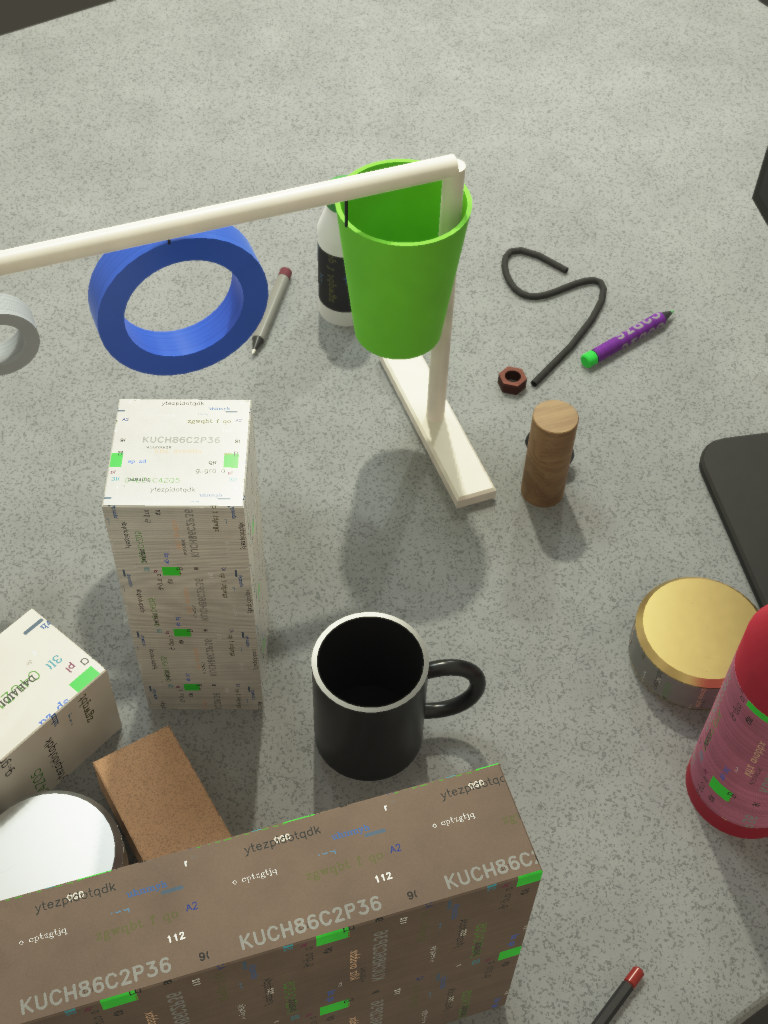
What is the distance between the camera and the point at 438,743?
0.821 m

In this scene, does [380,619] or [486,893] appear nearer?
[486,893]

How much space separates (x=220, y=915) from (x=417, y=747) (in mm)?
262

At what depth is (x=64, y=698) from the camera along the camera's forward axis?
2.483 ft

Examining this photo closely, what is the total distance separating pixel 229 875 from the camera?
0.576 m

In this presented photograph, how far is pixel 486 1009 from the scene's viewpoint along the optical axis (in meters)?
0.717

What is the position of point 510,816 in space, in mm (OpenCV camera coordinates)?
(57, 138, 596)

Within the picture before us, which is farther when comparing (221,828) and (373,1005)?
(221,828)

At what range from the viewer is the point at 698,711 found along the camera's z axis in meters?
0.839

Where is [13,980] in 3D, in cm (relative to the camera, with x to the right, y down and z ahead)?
(-15.4, 19.5, 54.6)

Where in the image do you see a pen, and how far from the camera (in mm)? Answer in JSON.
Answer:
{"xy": [271, 308], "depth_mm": 1050}

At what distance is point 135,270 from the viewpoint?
2.542 ft

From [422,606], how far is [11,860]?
0.309m

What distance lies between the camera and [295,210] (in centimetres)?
77.6

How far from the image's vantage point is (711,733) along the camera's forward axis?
750 mm

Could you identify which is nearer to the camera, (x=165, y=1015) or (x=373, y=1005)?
(x=165, y=1015)

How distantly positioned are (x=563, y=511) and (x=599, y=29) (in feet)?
2.075

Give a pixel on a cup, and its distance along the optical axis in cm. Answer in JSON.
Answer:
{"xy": [396, 273], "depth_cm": 81.7}

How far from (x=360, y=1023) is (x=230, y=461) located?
0.296 metres
